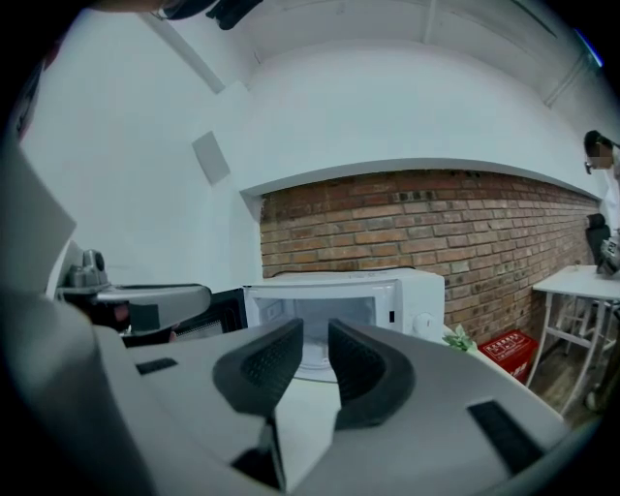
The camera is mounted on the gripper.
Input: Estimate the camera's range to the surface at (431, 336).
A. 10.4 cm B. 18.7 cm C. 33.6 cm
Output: B
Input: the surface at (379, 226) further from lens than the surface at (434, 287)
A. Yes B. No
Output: A
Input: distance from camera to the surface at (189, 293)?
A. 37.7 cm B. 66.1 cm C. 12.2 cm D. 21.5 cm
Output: C
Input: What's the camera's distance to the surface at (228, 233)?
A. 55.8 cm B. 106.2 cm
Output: A
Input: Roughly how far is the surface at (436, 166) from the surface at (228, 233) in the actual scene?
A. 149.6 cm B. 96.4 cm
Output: B
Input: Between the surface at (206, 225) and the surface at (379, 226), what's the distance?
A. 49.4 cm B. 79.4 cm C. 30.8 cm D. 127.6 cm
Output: B
